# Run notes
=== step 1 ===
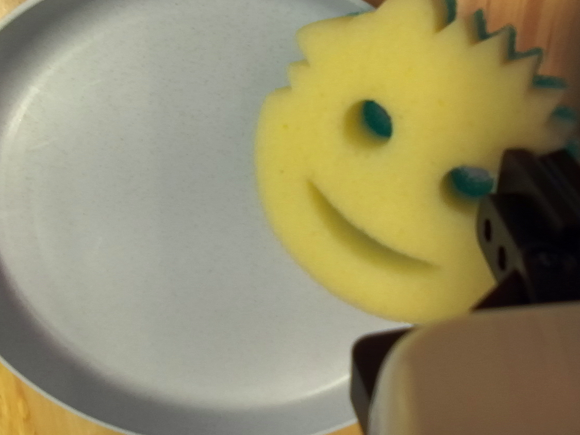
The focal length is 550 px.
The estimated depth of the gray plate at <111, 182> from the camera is 253mm.
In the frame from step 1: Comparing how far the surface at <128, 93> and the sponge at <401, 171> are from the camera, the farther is the surface at <128, 93>.
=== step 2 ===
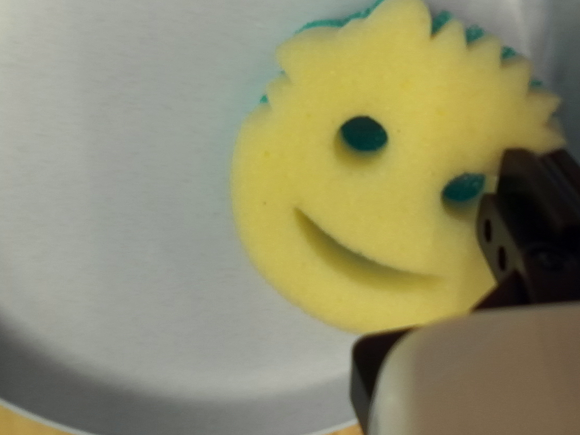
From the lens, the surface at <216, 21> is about 173mm away.
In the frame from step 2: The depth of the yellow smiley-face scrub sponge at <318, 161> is 155mm.
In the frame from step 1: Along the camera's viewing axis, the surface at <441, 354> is 73mm out.
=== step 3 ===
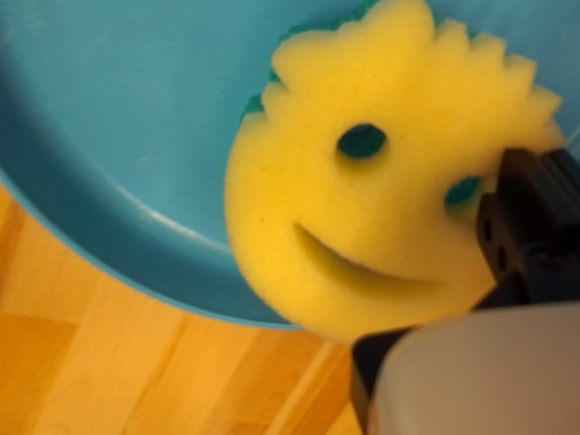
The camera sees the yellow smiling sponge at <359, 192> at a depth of 153mm.
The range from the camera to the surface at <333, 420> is 291mm.
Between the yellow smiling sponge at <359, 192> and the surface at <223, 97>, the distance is 55mm.
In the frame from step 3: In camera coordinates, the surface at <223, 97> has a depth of 174mm.
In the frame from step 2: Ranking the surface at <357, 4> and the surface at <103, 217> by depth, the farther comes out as the surface at <103, 217>.
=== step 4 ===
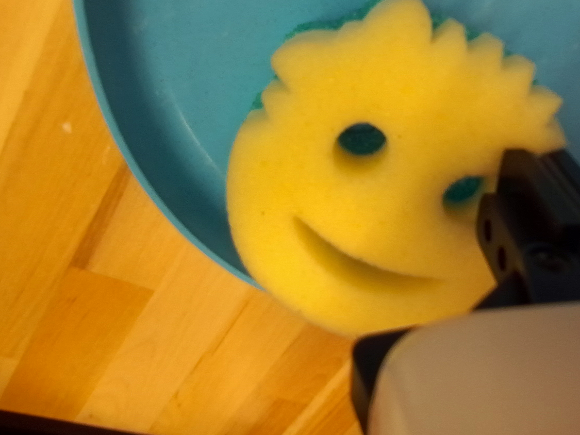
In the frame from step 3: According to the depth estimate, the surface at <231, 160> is 155mm from the camera.
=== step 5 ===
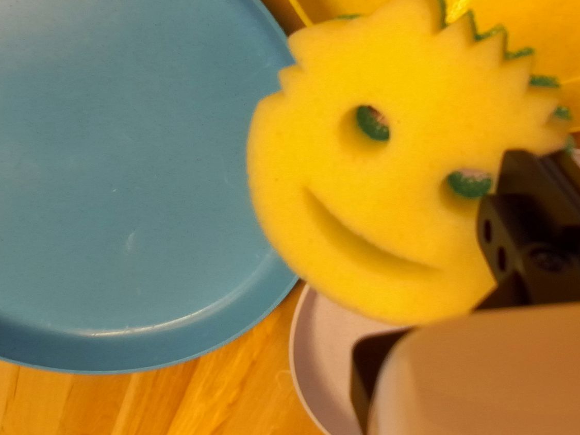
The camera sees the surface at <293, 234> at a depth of 165mm.
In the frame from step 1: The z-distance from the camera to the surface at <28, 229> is 264mm.
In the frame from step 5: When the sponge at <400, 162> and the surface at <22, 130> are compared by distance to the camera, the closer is the sponge at <400, 162>.
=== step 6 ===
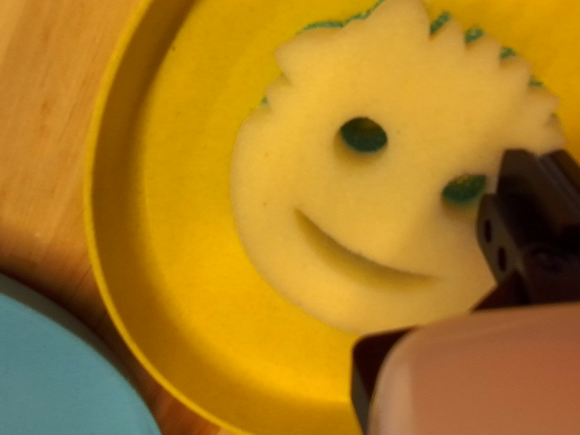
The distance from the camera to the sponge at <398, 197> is 157mm.
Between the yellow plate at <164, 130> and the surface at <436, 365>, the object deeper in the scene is the yellow plate at <164, 130>.
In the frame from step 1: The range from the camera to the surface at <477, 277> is 162mm.
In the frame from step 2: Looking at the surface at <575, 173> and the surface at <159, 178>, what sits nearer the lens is the surface at <575, 173>.
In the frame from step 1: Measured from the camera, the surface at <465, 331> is 75mm away.
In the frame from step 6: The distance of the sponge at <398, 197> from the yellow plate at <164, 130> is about 84mm.
